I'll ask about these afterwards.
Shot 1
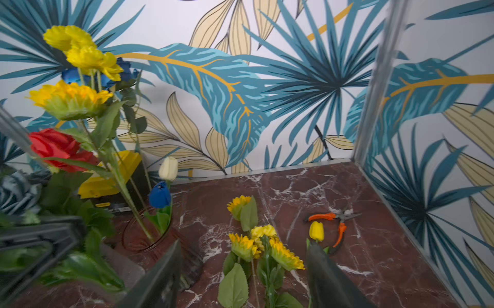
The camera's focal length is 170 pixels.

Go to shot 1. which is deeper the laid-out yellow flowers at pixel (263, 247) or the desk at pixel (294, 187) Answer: the desk
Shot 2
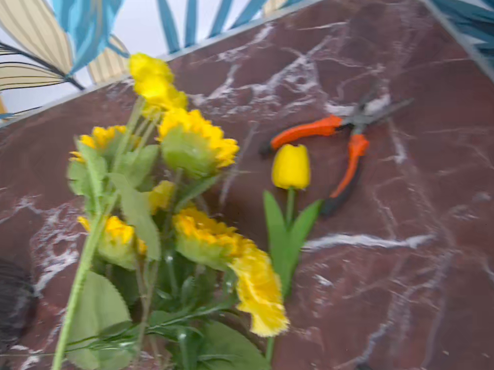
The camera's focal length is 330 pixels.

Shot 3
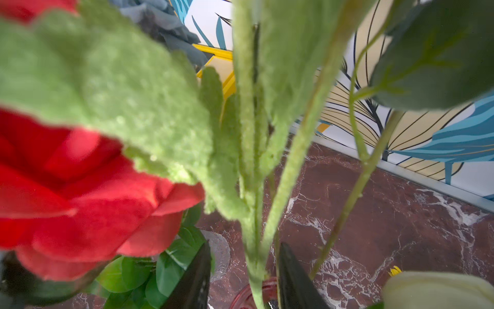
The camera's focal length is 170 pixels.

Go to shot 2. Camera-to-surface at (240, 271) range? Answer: 269 millimeters
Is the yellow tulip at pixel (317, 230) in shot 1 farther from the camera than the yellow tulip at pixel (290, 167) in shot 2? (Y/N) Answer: Y
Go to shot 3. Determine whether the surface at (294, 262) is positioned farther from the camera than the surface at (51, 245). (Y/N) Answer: Y
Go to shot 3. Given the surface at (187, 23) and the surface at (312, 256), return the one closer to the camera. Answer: the surface at (312, 256)
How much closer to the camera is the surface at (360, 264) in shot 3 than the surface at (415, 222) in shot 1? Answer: 163 millimeters
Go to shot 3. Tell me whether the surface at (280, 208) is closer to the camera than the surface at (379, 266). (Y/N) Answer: Y
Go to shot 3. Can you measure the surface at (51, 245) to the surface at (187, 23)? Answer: 511 millimeters
